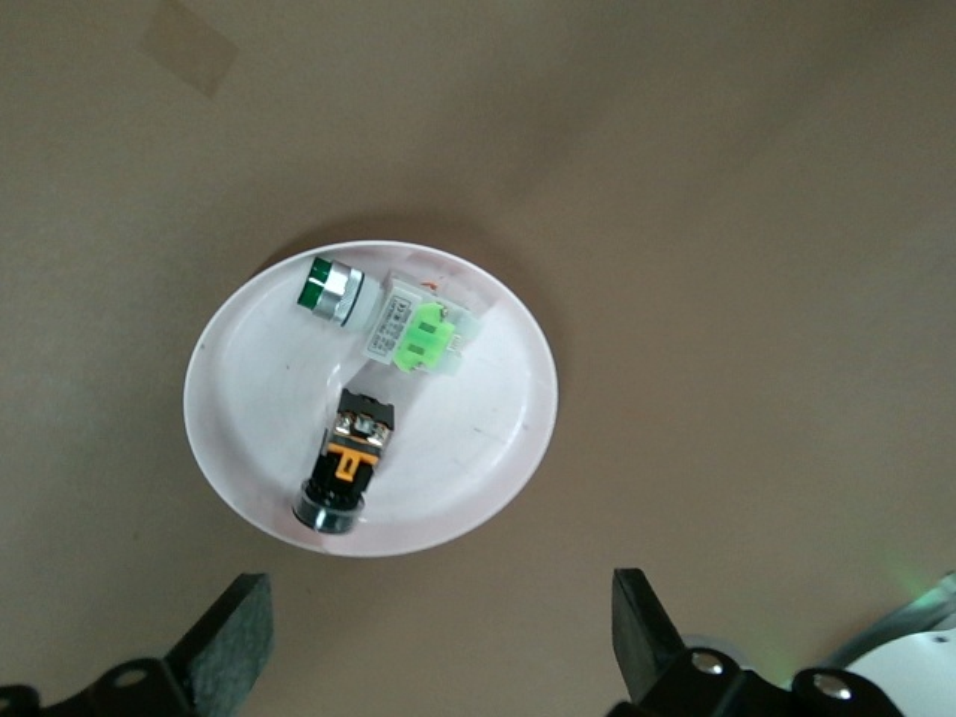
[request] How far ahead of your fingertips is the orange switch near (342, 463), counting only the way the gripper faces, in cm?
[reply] Roughly 11.9 cm.
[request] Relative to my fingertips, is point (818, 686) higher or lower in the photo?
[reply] Lower.
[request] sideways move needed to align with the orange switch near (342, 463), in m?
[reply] 0.058 m left.
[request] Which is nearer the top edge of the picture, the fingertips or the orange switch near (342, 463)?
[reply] The orange switch near (342, 463).
